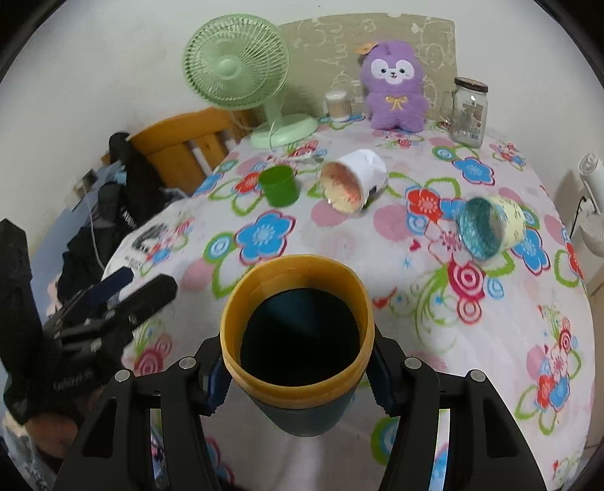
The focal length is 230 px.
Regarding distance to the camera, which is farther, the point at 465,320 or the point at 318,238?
the point at 318,238

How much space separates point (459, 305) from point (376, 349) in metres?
0.163

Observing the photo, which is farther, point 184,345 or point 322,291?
point 184,345

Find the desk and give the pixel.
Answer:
(529,302)

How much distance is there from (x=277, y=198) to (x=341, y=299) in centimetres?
24.9

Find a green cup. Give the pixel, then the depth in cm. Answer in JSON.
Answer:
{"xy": [279, 185], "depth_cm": 30.8}

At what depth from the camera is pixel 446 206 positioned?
0.877 ft

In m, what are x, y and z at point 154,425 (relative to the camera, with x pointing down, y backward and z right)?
(0.189, -0.173, -0.165)

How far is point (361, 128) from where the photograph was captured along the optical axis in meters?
0.457

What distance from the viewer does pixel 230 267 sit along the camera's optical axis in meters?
0.291

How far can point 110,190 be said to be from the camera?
2.195ft

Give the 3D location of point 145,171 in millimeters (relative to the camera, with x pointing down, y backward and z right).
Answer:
(-364, -767, -647)

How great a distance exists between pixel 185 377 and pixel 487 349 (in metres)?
0.239

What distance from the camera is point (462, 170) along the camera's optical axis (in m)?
0.306

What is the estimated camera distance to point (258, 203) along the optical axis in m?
0.360

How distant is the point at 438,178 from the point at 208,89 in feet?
1.504

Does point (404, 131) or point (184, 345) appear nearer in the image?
point (184, 345)

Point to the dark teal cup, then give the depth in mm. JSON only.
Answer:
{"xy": [302, 340], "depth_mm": 132}

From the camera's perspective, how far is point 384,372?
7.5 centimetres

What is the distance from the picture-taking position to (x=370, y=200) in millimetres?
306

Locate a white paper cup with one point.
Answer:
(355, 181)
